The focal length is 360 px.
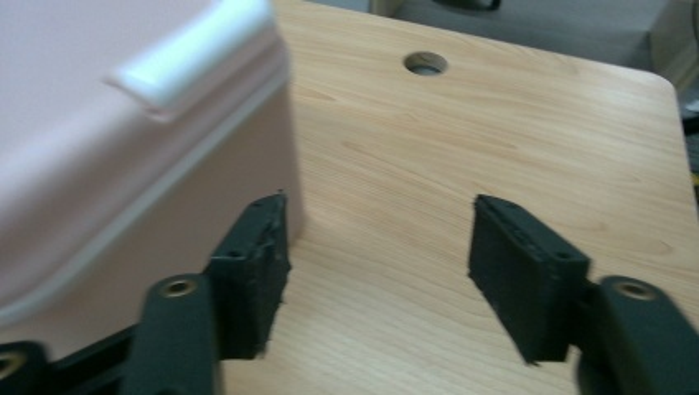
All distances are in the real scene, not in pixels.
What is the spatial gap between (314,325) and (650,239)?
0.807ft

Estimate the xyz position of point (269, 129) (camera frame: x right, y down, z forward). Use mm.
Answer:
(-41, -35, 184)

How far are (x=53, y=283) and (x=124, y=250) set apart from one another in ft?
0.083

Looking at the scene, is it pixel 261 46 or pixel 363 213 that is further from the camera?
pixel 363 213

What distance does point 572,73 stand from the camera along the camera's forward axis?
0.386 meters

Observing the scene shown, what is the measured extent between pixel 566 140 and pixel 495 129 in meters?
0.062

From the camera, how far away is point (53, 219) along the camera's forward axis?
10.6cm

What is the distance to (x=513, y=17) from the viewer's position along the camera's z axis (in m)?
1.678

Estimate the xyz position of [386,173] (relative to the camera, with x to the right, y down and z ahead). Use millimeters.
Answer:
(31, -19, 298)

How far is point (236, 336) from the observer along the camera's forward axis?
0.072 meters

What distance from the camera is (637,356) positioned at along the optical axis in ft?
0.166

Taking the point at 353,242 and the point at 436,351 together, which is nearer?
the point at 436,351

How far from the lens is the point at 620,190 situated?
0.934ft

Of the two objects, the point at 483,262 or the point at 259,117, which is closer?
the point at 483,262

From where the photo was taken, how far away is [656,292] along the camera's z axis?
6.3 cm

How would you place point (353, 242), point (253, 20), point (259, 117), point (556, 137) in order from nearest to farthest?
point (253, 20), point (259, 117), point (353, 242), point (556, 137)

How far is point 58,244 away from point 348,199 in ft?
0.636

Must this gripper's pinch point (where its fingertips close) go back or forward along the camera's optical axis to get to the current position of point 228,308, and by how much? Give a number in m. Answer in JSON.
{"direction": "back", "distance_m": 0.042}

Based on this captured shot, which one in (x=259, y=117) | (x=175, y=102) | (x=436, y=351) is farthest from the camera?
(x=436, y=351)

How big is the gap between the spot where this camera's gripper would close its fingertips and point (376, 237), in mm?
149

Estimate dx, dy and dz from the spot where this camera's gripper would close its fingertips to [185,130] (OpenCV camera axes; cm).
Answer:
(-7.2, -3.2, 2.6)

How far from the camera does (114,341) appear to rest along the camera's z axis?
6.5 cm

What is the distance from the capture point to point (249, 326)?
0.233 ft

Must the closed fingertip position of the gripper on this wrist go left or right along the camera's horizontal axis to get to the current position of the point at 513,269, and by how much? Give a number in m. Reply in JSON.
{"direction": "right", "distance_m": 0.027}

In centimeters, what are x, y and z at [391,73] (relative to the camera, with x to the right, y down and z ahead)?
(4.6, -13.5, 38.8)

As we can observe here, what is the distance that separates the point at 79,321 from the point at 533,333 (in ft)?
0.479

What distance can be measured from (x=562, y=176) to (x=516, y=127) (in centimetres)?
6.4
